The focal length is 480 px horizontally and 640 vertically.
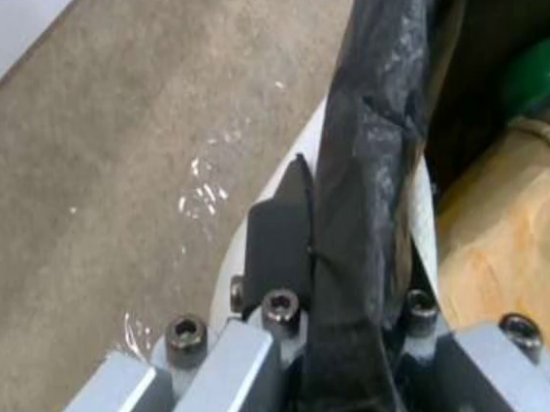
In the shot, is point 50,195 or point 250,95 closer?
point 50,195

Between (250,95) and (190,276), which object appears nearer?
(190,276)

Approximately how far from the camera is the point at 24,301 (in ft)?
1.419

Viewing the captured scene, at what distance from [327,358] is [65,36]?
1.748 feet

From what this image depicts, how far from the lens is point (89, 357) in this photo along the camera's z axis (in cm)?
43.1

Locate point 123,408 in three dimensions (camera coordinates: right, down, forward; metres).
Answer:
(-0.025, 0.025, 0.080)

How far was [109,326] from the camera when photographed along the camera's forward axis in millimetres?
444

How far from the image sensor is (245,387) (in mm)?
81

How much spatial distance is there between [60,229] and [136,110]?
0.129 m

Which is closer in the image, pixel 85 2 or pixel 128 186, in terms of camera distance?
pixel 128 186

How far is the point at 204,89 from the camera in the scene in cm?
55.8

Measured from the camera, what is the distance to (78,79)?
1.706ft

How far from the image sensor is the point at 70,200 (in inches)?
18.66

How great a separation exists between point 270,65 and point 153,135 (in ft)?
0.543

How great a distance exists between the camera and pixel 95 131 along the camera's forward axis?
0.505m

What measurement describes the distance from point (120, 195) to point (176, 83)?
12.4 cm

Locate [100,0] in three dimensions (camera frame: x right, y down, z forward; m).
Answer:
(-0.208, -0.184, 0.561)
